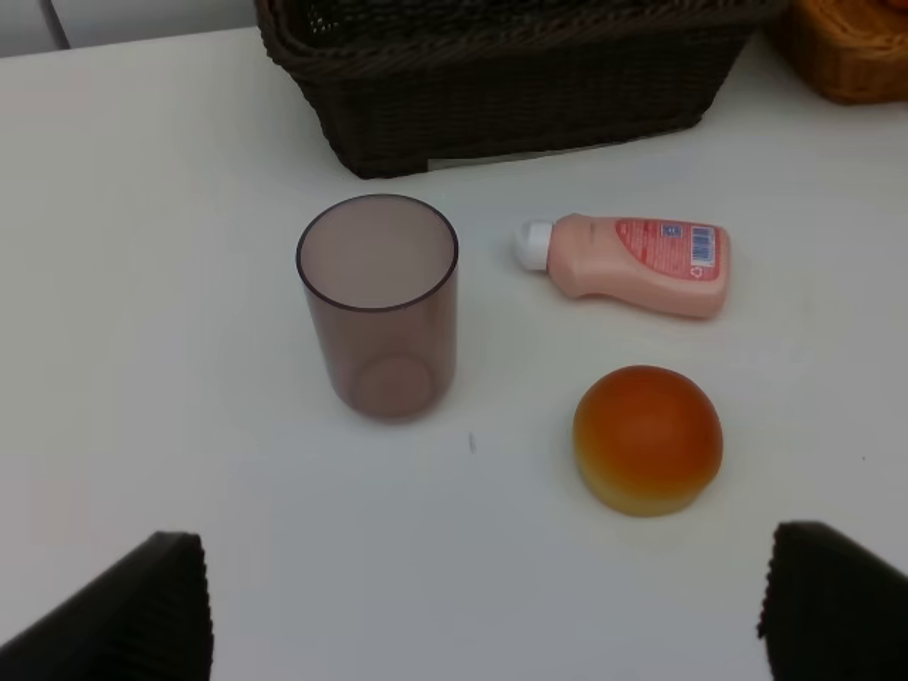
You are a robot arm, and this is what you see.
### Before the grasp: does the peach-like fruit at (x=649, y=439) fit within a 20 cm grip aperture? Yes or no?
yes

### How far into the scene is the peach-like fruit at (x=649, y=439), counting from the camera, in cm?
37.5

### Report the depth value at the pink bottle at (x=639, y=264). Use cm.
45.0

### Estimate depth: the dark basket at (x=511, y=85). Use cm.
48.2

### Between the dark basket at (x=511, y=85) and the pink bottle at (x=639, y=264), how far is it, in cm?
12.6

